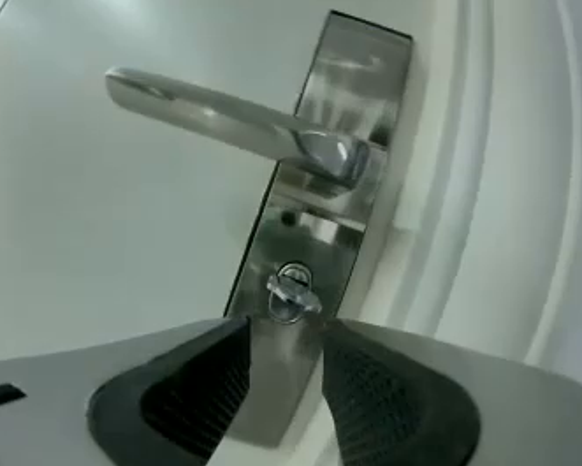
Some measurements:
Prompt: What's the camera depth reading for the spot at (403, 182)?
Response: About 169 millimeters.

Prompt: Find a steel lock plate. Give the pixel, then the depth in millimetres.
Response: (326, 164), 108 millimeters

Prompt: Can you tell how far the lever handle seen at (220, 115) is from the camera?
Response: The depth is 105 millimeters.

